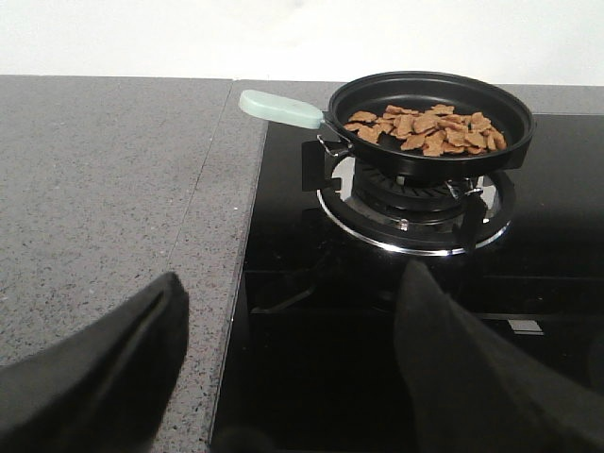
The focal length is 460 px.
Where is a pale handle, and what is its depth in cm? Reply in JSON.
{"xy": [260, 104], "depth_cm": 32.7}
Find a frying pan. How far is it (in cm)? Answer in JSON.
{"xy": [416, 90], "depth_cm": 45.6}
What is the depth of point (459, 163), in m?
0.326
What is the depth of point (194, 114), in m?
0.575
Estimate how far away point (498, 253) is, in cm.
37.7
